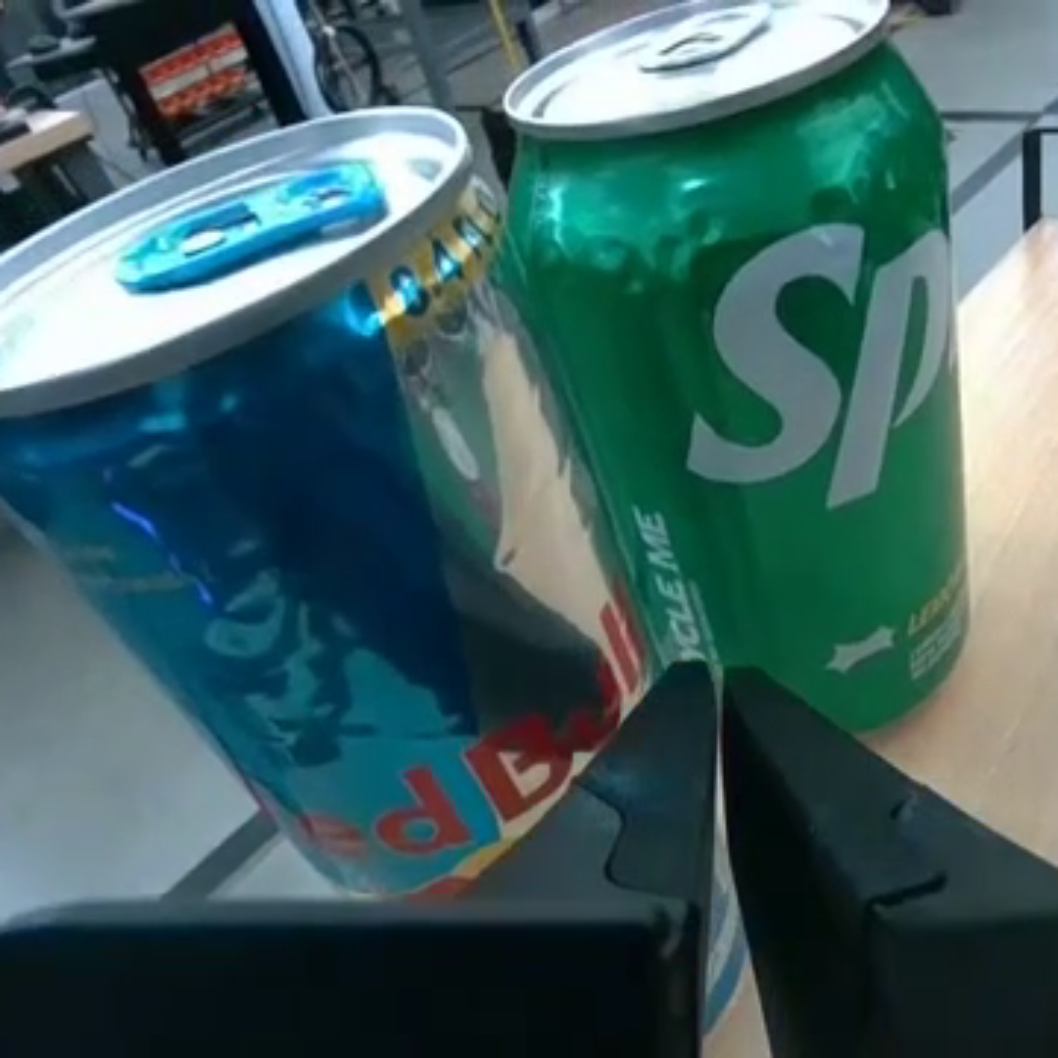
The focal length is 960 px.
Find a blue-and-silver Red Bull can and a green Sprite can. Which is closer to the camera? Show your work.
Blue-and-silver Red Bull can: at (224, 377), depth ≈ 6.9 cm
Green Sprite can: at (727, 263), depth ≈ 11.8 cm
Comparison: 6.9 < 11.8
Closer to the camera: blue-and-silver Red Bull can
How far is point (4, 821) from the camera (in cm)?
165.2
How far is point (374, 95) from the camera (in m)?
3.210
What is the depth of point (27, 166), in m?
2.198
